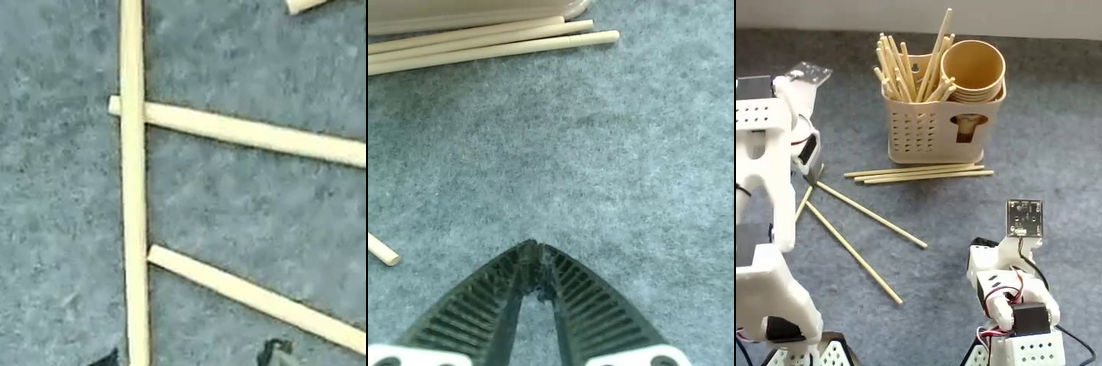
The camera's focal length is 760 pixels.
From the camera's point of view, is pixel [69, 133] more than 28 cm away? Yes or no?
no

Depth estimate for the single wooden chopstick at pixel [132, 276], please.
19.8 cm

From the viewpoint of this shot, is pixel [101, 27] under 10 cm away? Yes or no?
no

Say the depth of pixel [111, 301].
20.2 cm

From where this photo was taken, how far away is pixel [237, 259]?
19.8 cm

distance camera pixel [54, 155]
18.9 cm

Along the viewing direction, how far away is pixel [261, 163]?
18.9 cm

